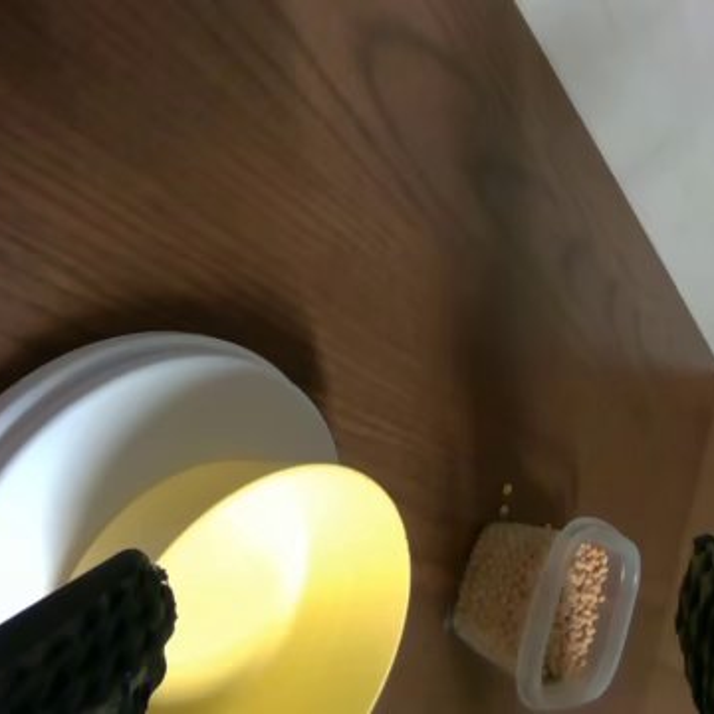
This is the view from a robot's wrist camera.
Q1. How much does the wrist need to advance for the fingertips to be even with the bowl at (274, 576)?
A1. About 11.2 centimeters, forward only.

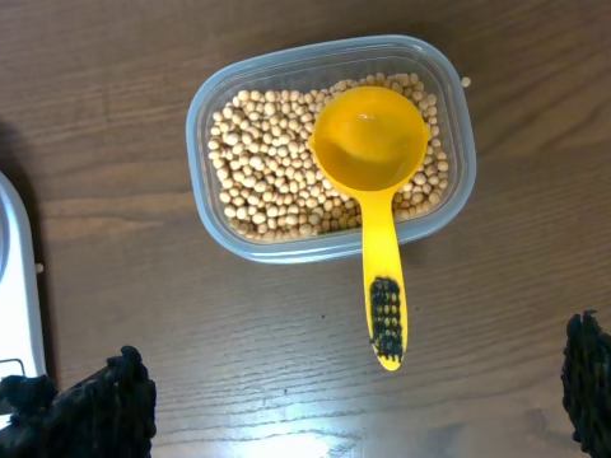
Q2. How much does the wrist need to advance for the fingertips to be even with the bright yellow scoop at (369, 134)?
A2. About 17.8 centimeters, forward only.

